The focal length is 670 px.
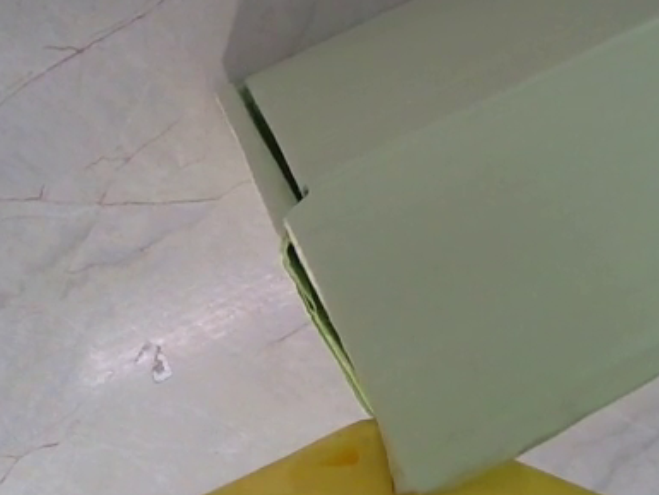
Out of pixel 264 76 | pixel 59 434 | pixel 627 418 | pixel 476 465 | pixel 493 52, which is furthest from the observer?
pixel 627 418

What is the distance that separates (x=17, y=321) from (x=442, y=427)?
0.149 meters

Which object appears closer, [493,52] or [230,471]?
[493,52]

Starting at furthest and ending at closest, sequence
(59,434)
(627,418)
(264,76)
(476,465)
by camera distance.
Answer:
(627,418), (59,434), (264,76), (476,465)

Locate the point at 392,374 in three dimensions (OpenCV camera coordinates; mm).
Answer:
(8, 15, 83)

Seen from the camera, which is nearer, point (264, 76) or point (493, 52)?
point (493, 52)

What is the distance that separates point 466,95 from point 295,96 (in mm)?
51

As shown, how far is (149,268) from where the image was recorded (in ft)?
0.635

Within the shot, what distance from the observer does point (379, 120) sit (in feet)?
0.340

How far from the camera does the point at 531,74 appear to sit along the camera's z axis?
0.306 feet

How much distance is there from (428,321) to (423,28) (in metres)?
0.085

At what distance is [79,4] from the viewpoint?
164 millimetres

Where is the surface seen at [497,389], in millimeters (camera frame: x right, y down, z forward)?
(20, 17, 81)

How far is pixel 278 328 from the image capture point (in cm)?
20.9

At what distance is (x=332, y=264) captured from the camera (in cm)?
8.9

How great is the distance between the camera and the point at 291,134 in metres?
0.116

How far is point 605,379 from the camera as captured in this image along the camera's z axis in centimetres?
8.0

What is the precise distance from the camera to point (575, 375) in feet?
0.263

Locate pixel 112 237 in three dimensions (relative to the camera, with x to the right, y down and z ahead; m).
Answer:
(-0.058, -0.003, 0.188)

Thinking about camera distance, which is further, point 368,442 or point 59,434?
point 59,434

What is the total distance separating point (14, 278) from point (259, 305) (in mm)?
66

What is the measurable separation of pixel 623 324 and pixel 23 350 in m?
0.167

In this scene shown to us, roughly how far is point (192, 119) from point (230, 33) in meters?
0.025
